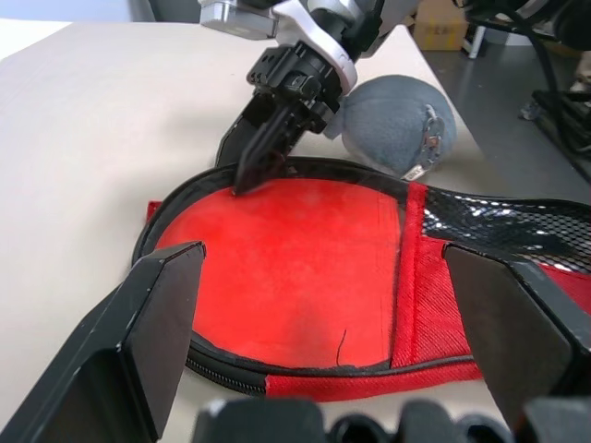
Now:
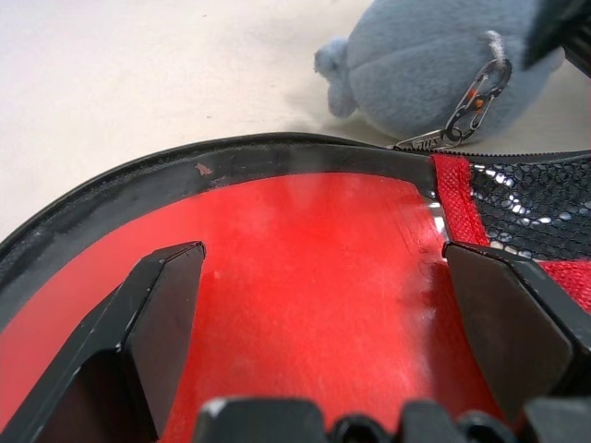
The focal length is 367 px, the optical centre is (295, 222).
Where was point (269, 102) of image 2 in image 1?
hidden
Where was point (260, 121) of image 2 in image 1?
hidden
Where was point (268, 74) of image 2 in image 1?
hidden
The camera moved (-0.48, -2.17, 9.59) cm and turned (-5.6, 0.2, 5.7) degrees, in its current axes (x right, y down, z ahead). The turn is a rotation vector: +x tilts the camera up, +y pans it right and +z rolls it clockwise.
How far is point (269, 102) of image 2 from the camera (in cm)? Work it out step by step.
In image 1: hidden, so can't triangulate
Depth by eye ≈ 21.0 cm
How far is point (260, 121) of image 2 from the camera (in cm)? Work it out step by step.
In image 1: hidden, so can't triangulate
Depth by eye ≈ 19.9 cm
